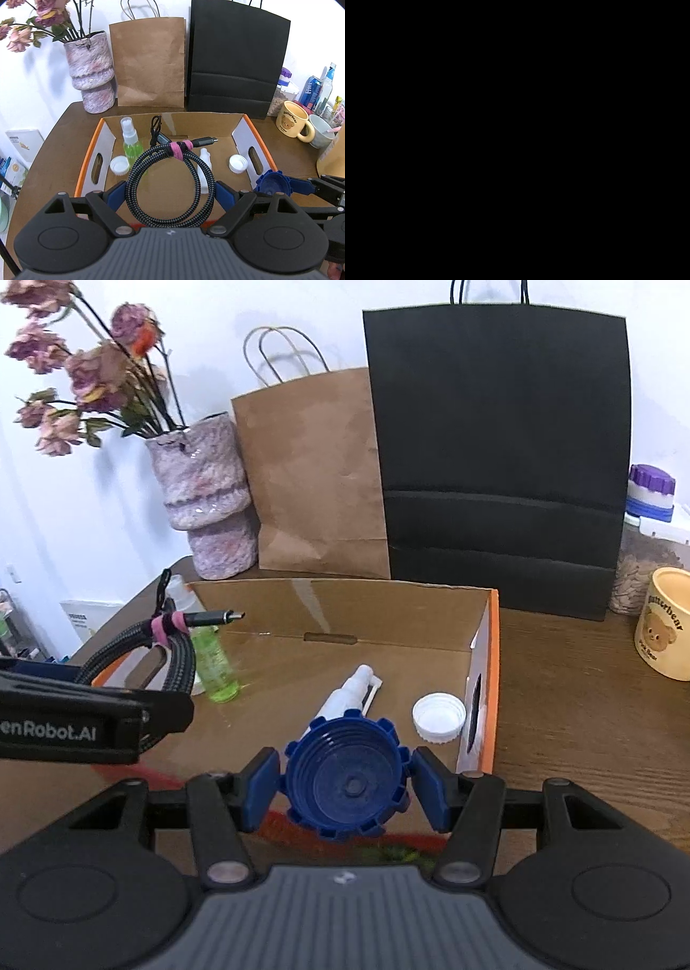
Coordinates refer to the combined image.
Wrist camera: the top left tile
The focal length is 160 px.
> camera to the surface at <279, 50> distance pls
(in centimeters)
It's roughly 29.4 cm from the lens.
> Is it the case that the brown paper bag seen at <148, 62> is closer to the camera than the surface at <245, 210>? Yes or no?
No.
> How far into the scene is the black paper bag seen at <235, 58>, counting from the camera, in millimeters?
Depth: 334 mm.
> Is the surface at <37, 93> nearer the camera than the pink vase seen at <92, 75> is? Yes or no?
No.
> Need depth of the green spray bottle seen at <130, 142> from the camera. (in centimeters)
It's about 24.6 cm away.
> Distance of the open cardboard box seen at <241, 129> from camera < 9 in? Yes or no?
No.
